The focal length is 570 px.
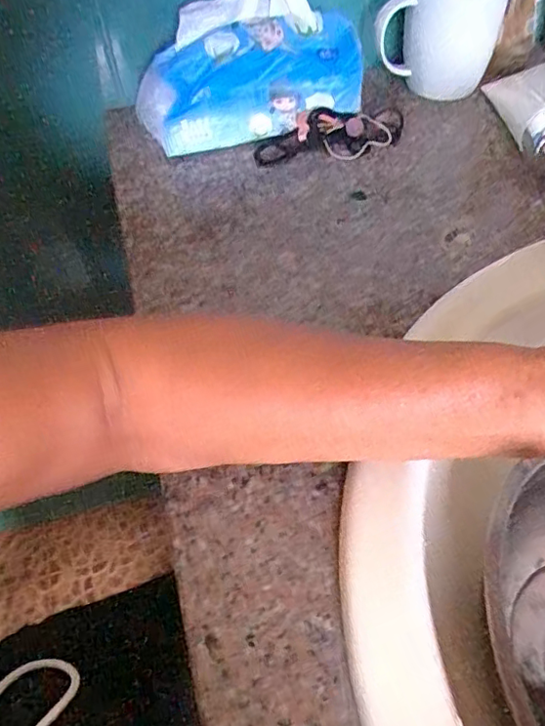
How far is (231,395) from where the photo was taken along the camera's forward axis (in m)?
0.266

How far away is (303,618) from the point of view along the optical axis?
0.265m

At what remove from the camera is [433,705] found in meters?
0.233

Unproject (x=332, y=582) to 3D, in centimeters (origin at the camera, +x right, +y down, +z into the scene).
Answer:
(3.0, 10.8, 27.5)

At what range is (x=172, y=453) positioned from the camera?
28.8cm

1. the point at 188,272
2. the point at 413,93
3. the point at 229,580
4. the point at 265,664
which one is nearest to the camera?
the point at 265,664

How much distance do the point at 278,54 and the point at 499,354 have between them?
0.371 meters

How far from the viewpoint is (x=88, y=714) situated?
354mm

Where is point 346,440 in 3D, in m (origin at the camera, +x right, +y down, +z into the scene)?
(0.035, 0.036, 0.264)

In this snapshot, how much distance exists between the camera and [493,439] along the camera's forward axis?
244 millimetres

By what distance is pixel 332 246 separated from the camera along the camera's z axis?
1.413 ft

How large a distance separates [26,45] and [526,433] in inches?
12.07

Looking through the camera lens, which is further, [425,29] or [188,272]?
[425,29]

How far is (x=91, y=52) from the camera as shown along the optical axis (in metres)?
0.560

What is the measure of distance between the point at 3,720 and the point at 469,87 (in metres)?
0.604

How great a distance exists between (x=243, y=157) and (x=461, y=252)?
0.684ft

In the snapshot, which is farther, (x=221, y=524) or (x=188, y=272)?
(x=188, y=272)

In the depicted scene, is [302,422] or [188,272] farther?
[188,272]

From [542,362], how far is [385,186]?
0.287 m

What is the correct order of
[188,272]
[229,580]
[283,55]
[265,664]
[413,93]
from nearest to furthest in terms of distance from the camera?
[265,664] < [229,580] < [188,272] < [283,55] < [413,93]

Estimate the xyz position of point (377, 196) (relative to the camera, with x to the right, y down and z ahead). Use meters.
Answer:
(0.086, -0.136, 0.469)

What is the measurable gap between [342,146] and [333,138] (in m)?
0.014

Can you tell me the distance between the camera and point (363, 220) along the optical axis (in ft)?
1.482
